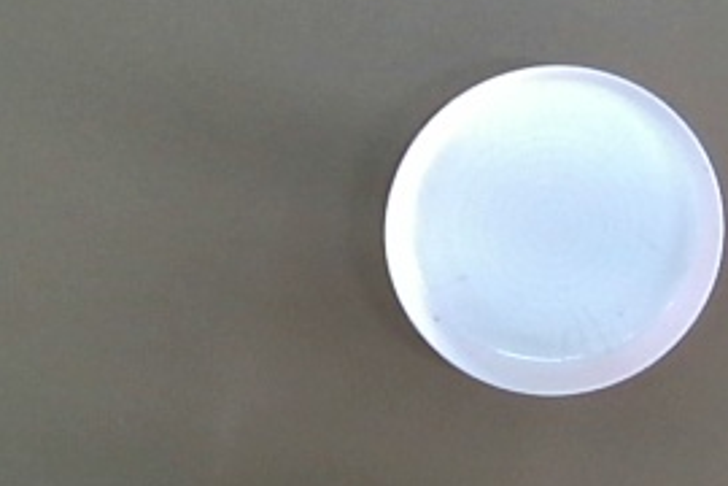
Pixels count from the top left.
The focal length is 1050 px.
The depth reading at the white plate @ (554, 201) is 58.1 cm.
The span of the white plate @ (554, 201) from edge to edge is 18.4 cm.
